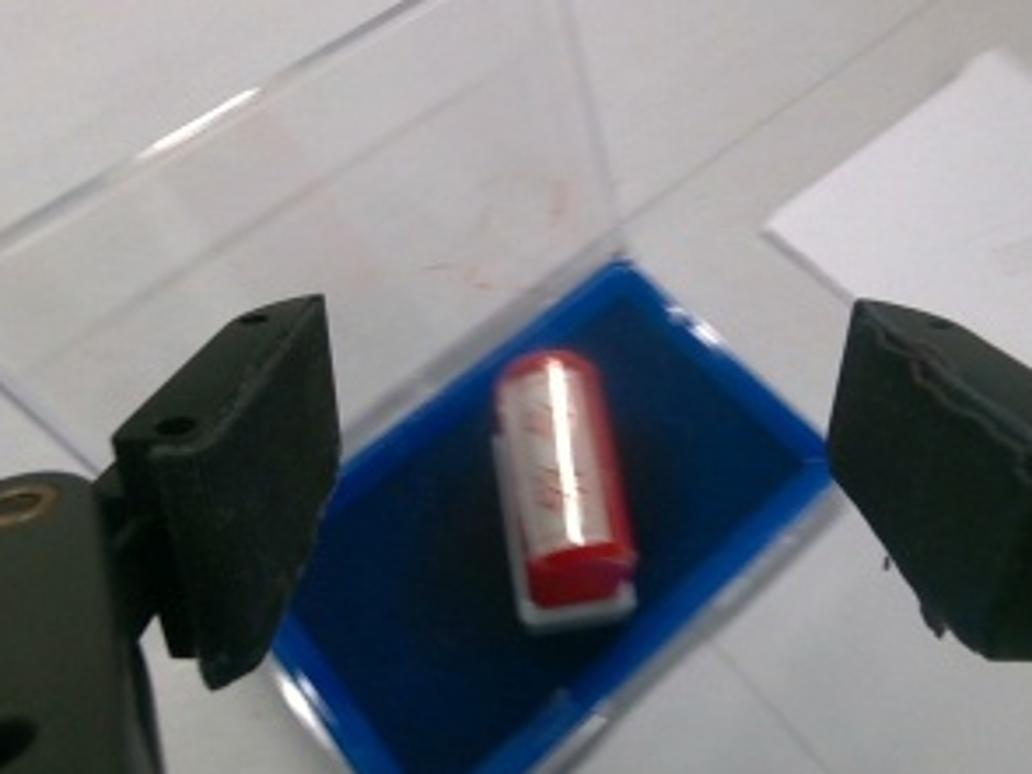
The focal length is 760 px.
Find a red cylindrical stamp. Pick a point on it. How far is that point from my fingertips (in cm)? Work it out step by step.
Where the fingertips would meet: pixel (569, 387), depth ~ 10.8 cm
Red cylindrical stamp: pixel (564, 485), depth ~ 16.0 cm
Forward = object depth - fingertip depth = 16.0 - 10.8 = 5.2 cm
Right of the fingertips ~ 0.1 cm
Down from the fingertips ~ 1.8 cm
Straight-line distance = sqrt(forward**2 + right**2 + down**2) = sqrt(5.2**2 + 0.1**2 + 1.8**2) = 5.5 cm
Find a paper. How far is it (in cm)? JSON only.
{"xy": [1002, 218], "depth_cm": 23.0}
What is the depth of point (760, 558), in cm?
17.7
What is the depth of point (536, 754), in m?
0.160
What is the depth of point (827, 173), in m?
0.241
